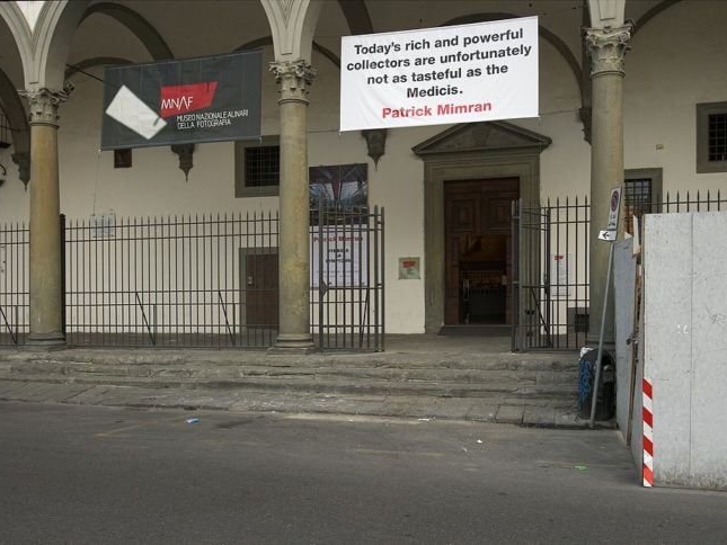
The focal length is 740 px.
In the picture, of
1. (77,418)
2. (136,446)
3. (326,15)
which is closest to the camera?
(136,446)

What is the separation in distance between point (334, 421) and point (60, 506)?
4060mm

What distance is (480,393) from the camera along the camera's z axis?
9746 millimetres

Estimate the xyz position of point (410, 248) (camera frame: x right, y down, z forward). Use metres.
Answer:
(1.00, -0.51, 15.58)

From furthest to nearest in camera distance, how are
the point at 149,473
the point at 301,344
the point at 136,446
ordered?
the point at 301,344 → the point at 136,446 → the point at 149,473

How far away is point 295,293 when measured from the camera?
1152 cm

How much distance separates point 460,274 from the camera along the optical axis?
15.5m

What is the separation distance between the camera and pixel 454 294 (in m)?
15.5

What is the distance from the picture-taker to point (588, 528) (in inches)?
193

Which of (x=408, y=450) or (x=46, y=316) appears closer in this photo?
(x=408, y=450)

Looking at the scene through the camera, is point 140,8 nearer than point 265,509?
No

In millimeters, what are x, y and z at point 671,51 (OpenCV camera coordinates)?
(5848, -4208, 14027)

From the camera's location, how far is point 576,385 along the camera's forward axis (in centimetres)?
958

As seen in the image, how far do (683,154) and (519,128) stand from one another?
10.2ft

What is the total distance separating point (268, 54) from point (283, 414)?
9.79 meters

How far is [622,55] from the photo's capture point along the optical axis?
1007 cm

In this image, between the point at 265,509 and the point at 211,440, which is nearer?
the point at 265,509

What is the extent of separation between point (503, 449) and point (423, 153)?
9.01 metres

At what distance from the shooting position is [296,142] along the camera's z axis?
1154cm

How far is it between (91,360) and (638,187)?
1042cm

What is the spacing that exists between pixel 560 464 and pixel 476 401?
8.98 feet

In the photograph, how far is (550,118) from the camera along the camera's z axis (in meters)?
14.7

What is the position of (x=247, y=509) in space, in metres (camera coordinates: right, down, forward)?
(-0.83, 1.70, 5.32)
